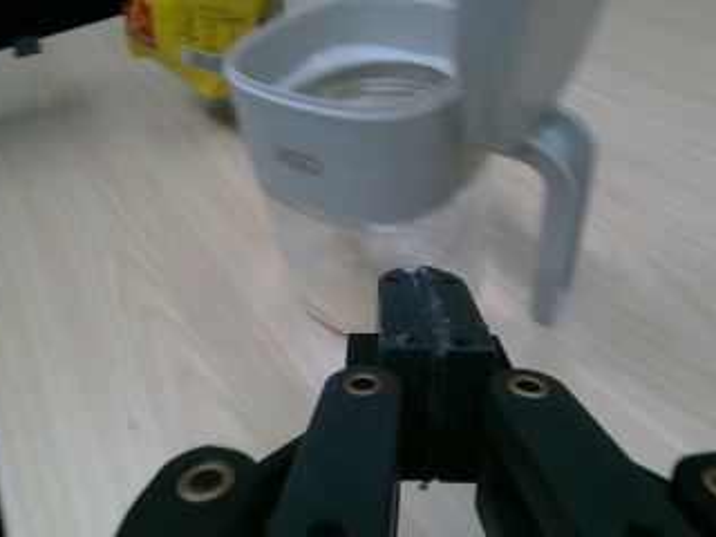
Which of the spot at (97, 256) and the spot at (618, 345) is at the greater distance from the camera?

The spot at (97, 256).

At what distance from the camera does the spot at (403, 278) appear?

Approx. 11.2 cm.

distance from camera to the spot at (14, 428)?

Approx. 18.4 cm.

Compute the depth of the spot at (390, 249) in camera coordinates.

Approx. 15.1 cm.

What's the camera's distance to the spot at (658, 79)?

Approx. 31.4 cm.

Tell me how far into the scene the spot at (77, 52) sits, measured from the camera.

Approx. 44.0 cm.

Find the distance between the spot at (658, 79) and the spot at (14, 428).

Approx. 39.7 cm.

